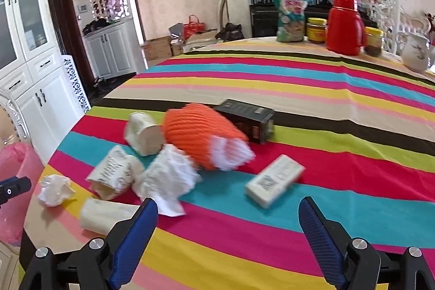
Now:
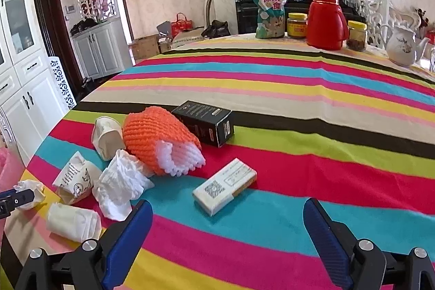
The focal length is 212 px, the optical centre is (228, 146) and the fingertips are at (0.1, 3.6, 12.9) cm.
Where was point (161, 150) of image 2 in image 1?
[214, 144]
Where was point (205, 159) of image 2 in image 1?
[254, 154]
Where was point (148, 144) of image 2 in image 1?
[201, 138]
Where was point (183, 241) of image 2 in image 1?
[238, 233]
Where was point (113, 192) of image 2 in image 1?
[162, 187]
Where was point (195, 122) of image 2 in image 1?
[240, 120]
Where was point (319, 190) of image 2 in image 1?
[358, 184]
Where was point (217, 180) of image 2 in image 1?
[268, 174]
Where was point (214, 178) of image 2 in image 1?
[265, 173]
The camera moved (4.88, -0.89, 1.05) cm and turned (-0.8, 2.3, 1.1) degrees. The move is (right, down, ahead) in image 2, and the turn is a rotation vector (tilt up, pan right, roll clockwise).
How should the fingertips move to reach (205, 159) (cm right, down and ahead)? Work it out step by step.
Match in image 1: (254, 154)
Lens distortion: small
Corrected for the turn = (254, 154) rotated by (0.8, -2.3, -1.1) degrees = (246, 151)
Parallax in x = 246 - 205 = 41 px
Pixels from centre = 246 - 228 = 18 px
Depth = (focal length * move right - pixels from centre * move ahead) / parallax = (212 * 4.88 - 18 * 1.05) / 41 = (1034.56 - 18.9) / 41 = 1015.66 / 41 = 24.8 cm
Right of the camera = (x - centre x) * depth / focal length = (205 - 228) * 24.8 / 212 = -2.7 cm
Down from the camera = (y - centre y) * depth / focal length = (159 - 146) * 24.8 / 212 = 1.5 cm
From the fingertips = (right, down, depth) - fingertips = (-2.7, 1.5, 24.8) - (0.1, 3.6, 12.9) = (-2.8, -2.1, 11.9) cm
Between the fingers? no
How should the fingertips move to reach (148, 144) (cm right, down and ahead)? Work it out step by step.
Match in image 1: (201, 138)
Lens distortion: too large to triangulate
Depth ~ 22.8 cm
Right of the camera ~ -9.0 cm
Down from the camera ~ -0.3 cm
From the fingertips = (right, down, depth) - fingertips = (-9.0, -0.3, 22.8) - (0.1, 3.6, 12.9) = (-9.1, -3.9, 9.9) cm
Between the fingers? no
